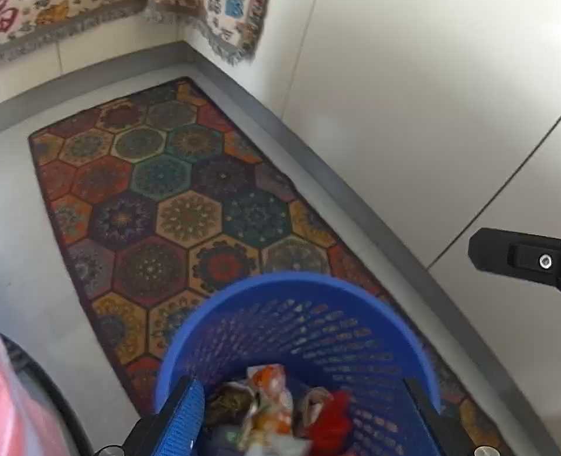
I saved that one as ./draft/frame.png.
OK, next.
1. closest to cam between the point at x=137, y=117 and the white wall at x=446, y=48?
white wall at x=446, y=48
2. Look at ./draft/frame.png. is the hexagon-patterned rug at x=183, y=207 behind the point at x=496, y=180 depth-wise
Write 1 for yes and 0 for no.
1
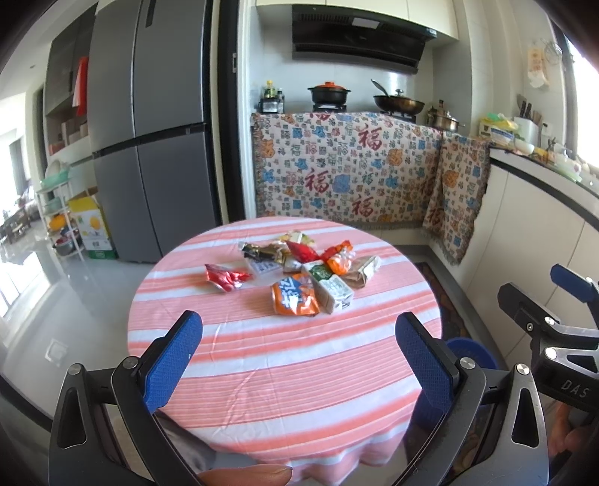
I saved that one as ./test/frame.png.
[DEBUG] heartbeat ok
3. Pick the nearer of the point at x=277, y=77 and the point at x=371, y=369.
point at x=371, y=369
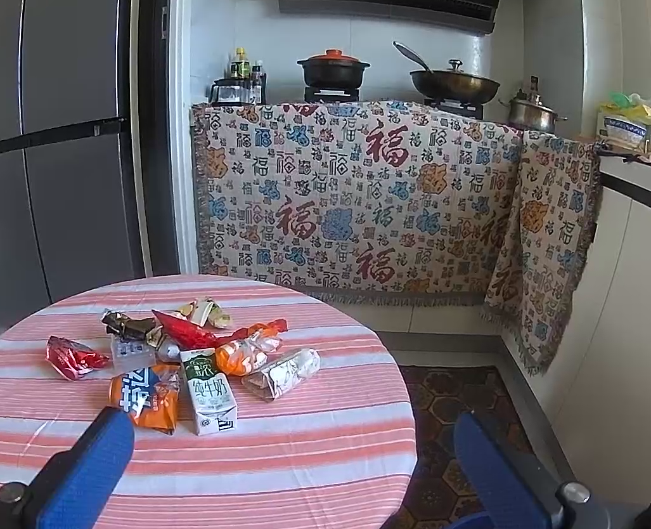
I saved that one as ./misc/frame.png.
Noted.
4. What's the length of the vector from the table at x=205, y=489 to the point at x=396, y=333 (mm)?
1007
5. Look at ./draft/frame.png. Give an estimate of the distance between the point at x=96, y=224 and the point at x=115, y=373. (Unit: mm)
280
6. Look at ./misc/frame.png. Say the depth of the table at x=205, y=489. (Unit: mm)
306
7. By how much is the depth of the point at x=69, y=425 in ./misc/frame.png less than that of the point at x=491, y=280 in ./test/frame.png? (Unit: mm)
372
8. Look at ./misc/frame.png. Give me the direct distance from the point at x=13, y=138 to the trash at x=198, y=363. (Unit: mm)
1104
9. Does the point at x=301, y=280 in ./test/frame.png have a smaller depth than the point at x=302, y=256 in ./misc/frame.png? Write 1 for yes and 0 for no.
1
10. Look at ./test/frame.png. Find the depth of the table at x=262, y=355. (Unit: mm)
317
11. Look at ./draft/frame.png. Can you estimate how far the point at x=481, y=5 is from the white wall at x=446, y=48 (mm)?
79
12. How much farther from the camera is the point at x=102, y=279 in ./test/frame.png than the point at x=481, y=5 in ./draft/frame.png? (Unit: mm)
760
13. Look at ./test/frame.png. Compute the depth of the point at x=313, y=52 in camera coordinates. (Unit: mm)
1038
